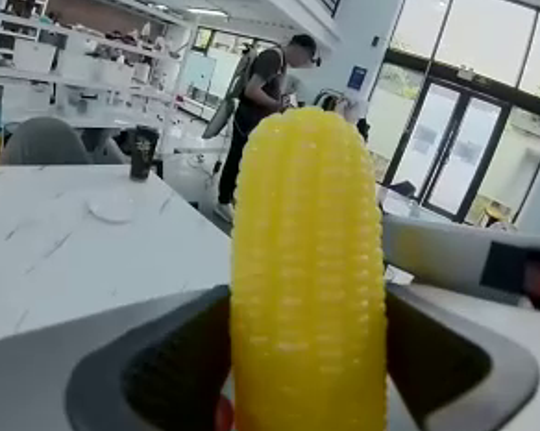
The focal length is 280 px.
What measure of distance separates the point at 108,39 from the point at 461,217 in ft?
18.913

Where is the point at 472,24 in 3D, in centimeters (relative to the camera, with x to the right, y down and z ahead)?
(362.4, -326.2, 342.9)

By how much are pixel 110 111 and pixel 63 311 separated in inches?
119.75

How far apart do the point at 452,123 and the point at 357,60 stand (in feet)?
6.957

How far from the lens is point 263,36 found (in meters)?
5.298

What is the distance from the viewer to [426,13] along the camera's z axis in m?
3.774

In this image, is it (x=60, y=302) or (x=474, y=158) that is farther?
(x=474, y=158)

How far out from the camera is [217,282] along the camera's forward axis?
2.227ft

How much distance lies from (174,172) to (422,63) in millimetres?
4563

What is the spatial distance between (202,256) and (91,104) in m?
2.619

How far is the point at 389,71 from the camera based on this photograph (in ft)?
14.518

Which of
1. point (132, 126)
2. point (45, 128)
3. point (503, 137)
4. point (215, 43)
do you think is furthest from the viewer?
point (215, 43)

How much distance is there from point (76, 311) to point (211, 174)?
305.2 cm

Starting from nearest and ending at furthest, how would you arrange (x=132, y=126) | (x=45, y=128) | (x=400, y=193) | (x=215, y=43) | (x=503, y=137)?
(x=45, y=128)
(x=400, y=193)
(x=132, y=126)
(x=503, y=137)
(x=215, y=43)

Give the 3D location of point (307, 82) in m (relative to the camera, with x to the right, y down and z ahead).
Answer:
(0.724, -2.612, 5.028)

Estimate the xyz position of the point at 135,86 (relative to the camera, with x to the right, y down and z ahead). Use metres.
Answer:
(-1.430, -1.277, 2.574)

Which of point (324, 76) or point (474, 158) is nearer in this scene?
point (474, 158)

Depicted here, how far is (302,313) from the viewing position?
96 millimetres

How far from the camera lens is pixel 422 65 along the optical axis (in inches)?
161.43

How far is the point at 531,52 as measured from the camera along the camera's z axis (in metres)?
3.025

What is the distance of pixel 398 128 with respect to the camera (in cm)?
463.2

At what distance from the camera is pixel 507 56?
3.289m

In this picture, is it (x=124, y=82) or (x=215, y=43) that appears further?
(x=215, y=43)
